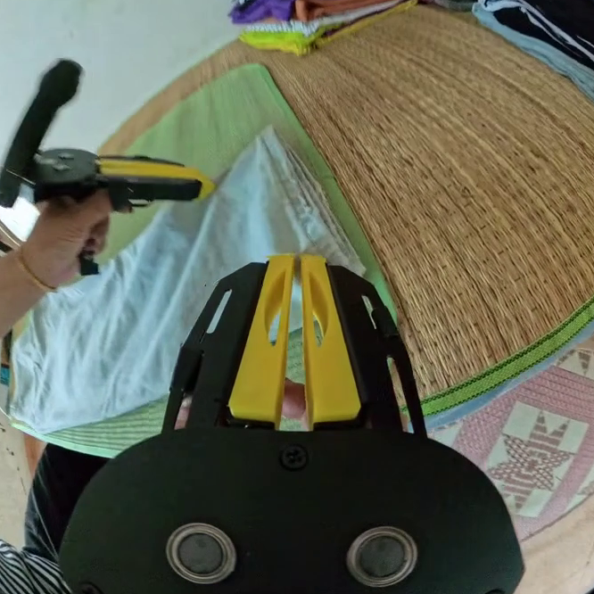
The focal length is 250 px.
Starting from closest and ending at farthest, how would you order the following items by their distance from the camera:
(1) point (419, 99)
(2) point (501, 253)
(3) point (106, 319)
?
(2) point (501, 253)
(1) point (419, 99)
(3) point (106, 319)

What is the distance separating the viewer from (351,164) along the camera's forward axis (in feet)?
0.996

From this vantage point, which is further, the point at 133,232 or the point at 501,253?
the point at 133,232

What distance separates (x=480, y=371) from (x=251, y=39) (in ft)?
3.422

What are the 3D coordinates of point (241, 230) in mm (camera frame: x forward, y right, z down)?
(330, -77, -90)

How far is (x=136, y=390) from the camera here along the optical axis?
33.0 cm

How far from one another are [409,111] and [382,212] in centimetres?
18.4

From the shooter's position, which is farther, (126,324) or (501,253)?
(126,324)

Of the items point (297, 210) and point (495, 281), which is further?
point (297, 210)

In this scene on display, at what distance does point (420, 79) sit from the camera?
0.944 ft

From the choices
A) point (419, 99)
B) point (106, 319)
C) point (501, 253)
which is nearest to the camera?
point (501, 253)

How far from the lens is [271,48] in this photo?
0.506m

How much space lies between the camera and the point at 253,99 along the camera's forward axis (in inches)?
17.44

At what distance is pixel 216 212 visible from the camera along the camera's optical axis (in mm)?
358

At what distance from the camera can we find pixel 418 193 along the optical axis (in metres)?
0.255

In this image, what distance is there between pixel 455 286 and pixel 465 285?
0.010 meters

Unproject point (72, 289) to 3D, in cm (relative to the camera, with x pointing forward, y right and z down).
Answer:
(49.6, -58.0, 0.1)

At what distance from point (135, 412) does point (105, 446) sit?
0.143 meters

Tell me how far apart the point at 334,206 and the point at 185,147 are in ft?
1.435

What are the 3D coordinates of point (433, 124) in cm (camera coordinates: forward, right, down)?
(26.2, 19.3, -23.2)

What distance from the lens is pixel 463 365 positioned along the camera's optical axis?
20.0 centimetres

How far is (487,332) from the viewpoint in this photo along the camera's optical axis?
0.637ft

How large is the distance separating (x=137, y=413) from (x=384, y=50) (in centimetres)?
81.7
